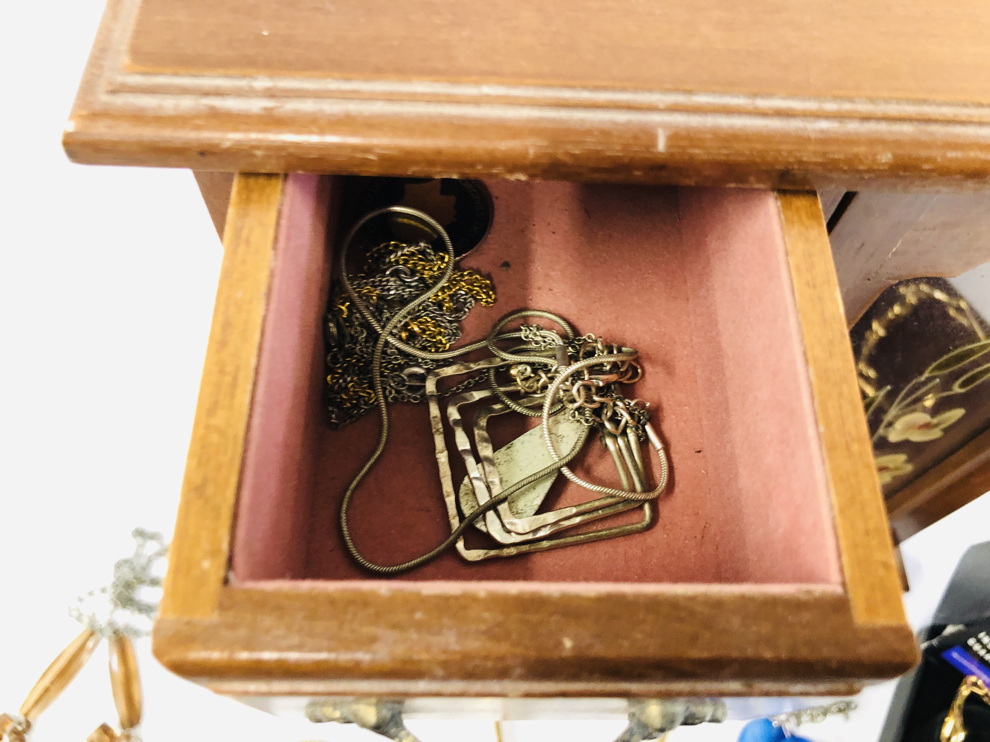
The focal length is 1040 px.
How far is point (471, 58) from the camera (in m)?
0.264
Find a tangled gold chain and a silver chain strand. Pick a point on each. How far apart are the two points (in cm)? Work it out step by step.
Tangled gold chain: pixel (420, 328), depth ≈ 34.3 cm
Silver chain strand: pixel (543, 339), depth ≈ 34.0 cm
Gap across the image ≈ 4.1 cm
Depth gap = 34.3 − 34.0 = 0.3 cm
Straight-line distance = √(gap across the image² + depth gap²) = √(4.1² + 0.3²) = 4.1 cm
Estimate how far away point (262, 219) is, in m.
0.260
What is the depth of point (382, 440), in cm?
32.2
